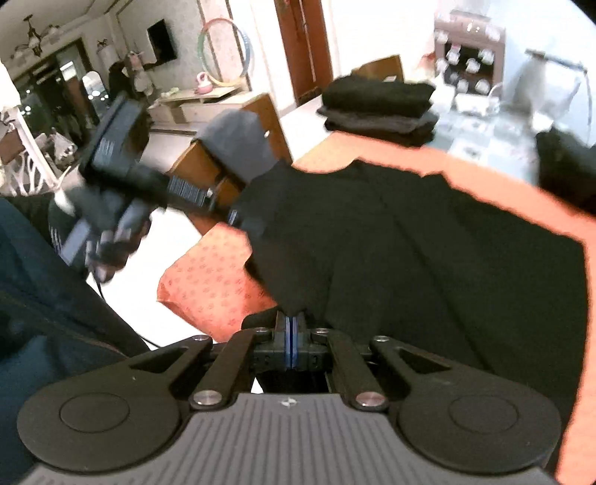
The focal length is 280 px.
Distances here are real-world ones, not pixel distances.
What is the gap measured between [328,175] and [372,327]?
336 millimetres

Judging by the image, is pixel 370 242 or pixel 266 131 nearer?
pixel 370 242

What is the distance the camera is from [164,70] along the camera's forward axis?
10.749 ft

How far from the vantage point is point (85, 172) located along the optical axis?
0.196 metres

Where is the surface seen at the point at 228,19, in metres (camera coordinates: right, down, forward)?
(-0.651, -2.445, 2.121)

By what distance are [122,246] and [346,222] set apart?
34.0 cm

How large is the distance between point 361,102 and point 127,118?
56.6 centimetres

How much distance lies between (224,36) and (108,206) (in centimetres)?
323.1

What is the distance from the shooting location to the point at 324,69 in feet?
10.678

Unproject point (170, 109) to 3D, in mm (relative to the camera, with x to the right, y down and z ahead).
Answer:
(-1740, -2050, 3392)

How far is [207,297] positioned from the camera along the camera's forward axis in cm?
40.7

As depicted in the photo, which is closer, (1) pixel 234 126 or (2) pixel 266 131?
(1) pixel 234 126

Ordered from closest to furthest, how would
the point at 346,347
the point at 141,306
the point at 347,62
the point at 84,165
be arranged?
the point at 346,347
the point at 84,165
the point at 347,62
the point at 141,306

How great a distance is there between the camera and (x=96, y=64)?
3.250 metres

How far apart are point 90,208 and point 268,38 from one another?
3.001 m

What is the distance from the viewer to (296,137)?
2424 millimetres

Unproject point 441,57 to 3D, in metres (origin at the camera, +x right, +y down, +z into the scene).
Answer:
(0.559, -0.715, 0.726)

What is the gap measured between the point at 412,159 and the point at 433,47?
82.4cm

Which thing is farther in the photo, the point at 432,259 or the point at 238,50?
the point at 238,50

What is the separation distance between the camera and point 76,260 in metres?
0.225

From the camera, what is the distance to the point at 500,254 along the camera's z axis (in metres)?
0.341

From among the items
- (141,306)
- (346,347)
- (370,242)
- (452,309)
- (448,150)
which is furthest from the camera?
(141,306)

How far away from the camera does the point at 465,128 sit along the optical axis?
0.640 meters
